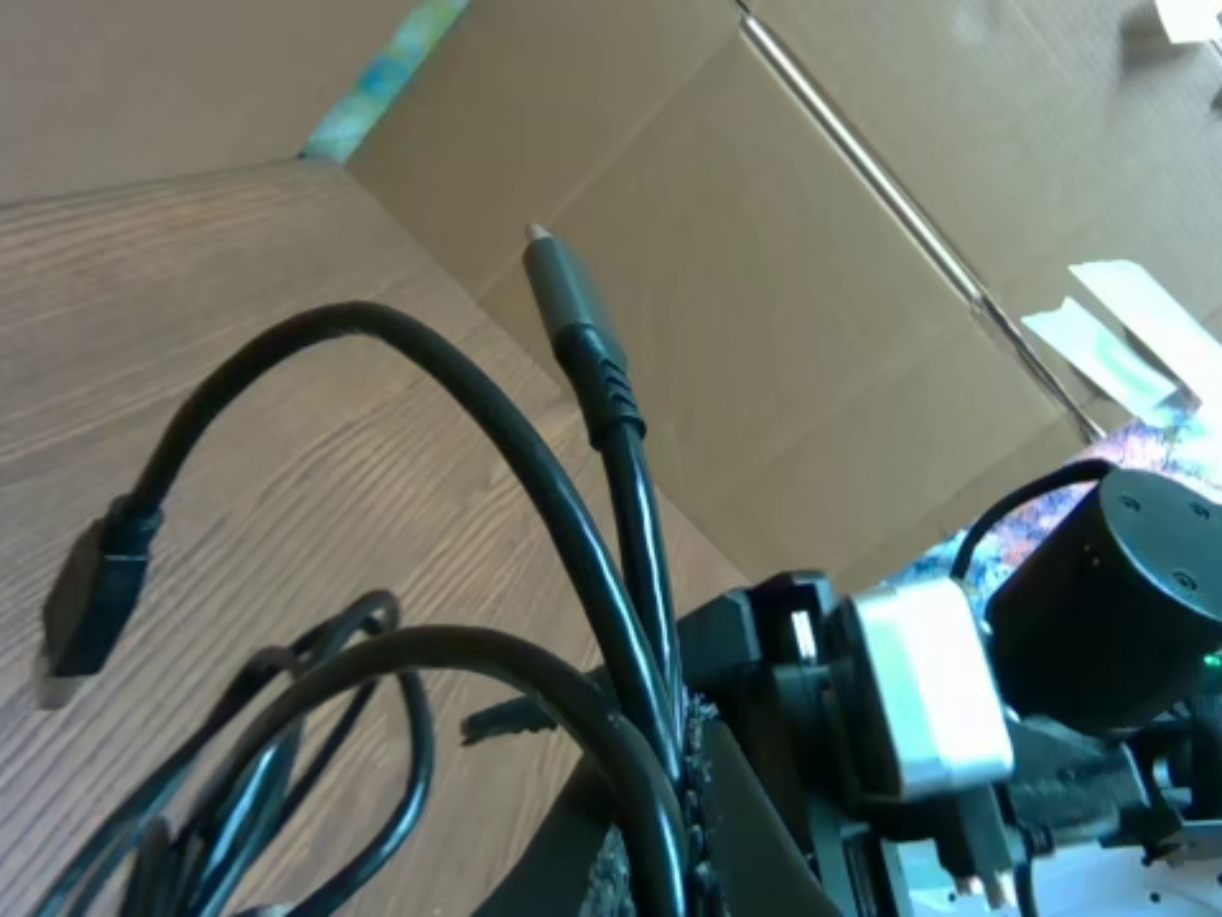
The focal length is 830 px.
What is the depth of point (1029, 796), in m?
0.17
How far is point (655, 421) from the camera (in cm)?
101.4
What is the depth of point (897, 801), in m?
0.18
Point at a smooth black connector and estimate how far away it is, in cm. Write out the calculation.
Position in the image: (90, 607)
Edges: (55, 586), (123, 620)
Size in pixels = √((123 − 55)² + (620 − 586)²) = 76 px
Physical size ≈ 1.3 cm
Distance = focal length × physical size / size in pixels = 830 × 1.3 / 76 = 14.2 cm
